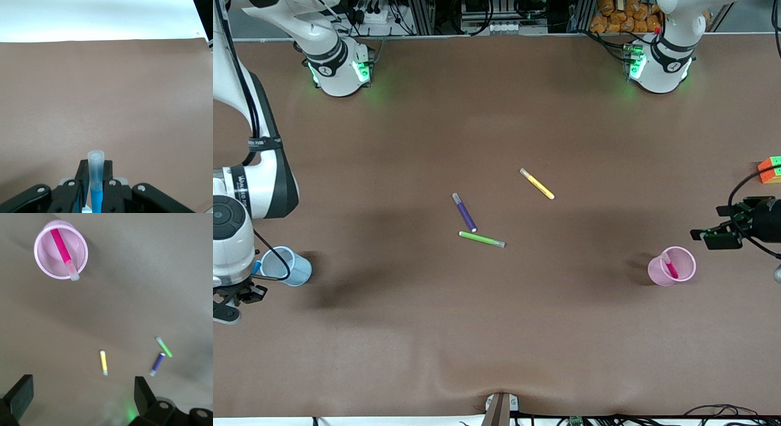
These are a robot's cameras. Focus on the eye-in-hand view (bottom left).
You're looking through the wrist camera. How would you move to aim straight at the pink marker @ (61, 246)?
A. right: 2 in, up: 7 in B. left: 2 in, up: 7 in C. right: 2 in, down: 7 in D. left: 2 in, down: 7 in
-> B.
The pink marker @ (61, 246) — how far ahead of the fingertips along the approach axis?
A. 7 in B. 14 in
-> A.
